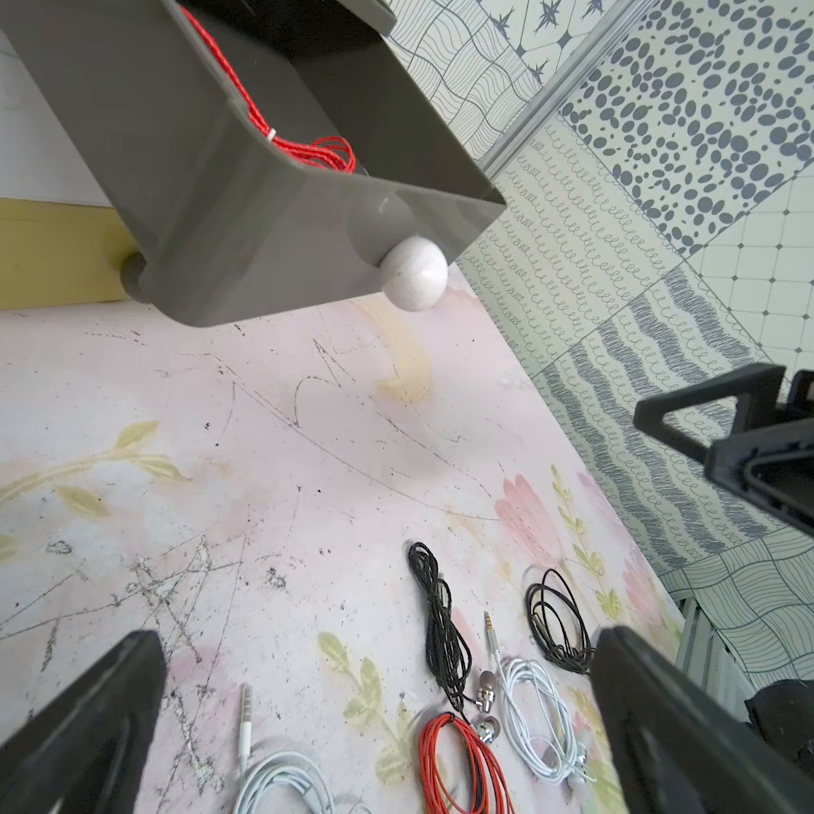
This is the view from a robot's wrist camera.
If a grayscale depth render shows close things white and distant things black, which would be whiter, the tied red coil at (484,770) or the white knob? the white knob
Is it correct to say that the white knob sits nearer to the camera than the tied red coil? yes
